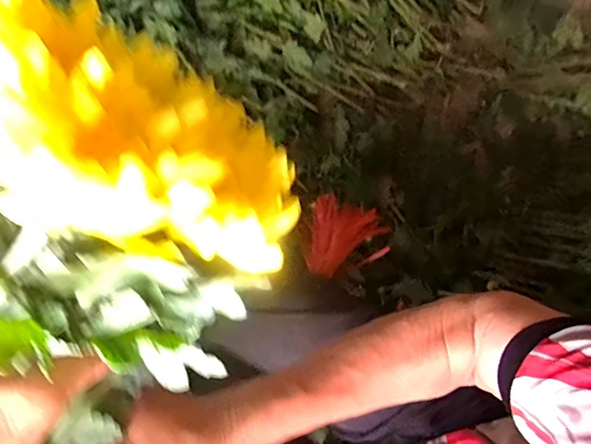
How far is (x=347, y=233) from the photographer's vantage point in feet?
1.993

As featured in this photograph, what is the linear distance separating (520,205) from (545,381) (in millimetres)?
663

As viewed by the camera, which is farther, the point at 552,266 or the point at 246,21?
the point at 246,21

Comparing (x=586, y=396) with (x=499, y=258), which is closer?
(x=586, y=396)

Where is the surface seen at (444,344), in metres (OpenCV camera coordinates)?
(0.108, 0.088, 0.329)

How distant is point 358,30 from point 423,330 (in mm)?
753

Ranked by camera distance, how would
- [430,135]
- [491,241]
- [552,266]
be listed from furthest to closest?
[430,135] > [491,241] > [552,266]

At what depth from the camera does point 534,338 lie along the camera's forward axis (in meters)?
0.293

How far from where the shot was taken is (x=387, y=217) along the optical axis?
882 millimetres

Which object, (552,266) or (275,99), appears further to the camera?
(275,99)

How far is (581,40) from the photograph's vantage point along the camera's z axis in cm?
92.6

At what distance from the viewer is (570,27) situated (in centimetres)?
95.2

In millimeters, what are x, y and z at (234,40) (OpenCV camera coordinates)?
(-120, -354, 920)

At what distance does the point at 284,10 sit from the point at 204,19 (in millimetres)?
156

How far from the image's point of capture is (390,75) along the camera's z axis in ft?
3.092

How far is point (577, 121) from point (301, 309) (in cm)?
74.6

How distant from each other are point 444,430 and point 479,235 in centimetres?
51.1

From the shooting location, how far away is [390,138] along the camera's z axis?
926 mm

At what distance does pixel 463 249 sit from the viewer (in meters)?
0.849

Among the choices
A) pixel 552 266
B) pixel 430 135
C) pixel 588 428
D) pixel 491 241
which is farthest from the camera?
pixel 430 135

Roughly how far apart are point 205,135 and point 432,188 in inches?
31.50

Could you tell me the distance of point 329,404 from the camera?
317 millimetres

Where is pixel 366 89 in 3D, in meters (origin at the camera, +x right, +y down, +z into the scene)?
(0.138, -0.255, 0.915)
